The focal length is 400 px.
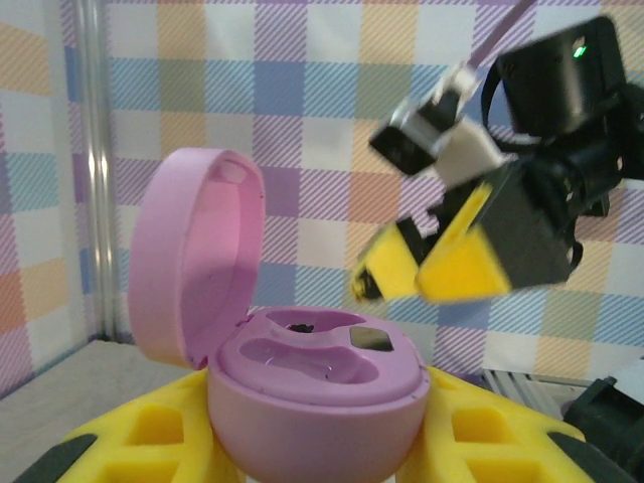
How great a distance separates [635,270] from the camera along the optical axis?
0.645 metres

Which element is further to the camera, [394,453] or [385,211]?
[385,211]

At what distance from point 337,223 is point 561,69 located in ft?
1.599

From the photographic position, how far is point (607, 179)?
250 mm

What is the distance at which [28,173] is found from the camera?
0.608 m

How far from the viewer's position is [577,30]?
0.234 metres

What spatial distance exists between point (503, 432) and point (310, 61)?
26.73 inches

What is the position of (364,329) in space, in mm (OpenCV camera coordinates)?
(11, 19, 87)

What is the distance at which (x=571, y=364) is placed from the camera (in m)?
0.690

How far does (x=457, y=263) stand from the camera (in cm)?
18.0

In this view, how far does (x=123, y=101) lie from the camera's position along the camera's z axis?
2.353 ft

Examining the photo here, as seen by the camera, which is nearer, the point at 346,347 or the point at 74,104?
the point at 346,347

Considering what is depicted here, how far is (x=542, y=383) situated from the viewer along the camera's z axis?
0.676 meters

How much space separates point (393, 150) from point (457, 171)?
0.146 ft

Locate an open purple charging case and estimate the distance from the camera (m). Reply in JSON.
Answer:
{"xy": [313, 401], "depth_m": 0.060}

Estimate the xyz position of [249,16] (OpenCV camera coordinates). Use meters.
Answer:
(-0.112, -0.378, 0.655)

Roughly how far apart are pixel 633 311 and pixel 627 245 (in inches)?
4.58
